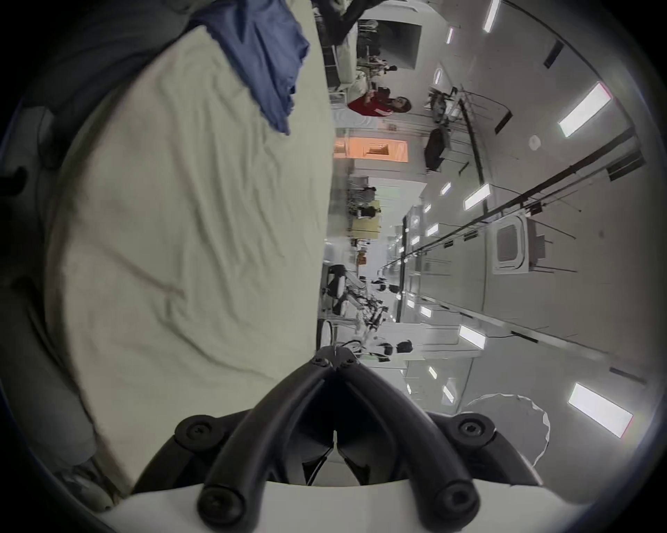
| sensor-to-spot at (x=259, y=365) distance | 1.4 feet |
| the spot at (x=486, y=339) range from camera | 10.2 feet |
| the spot at (x=211, y=228) z distance from camera | 0.8 feet |
| additional distance the spot at (x=439, y=369) beyond the spot at (x=478, y=375) | 7.3 feet |
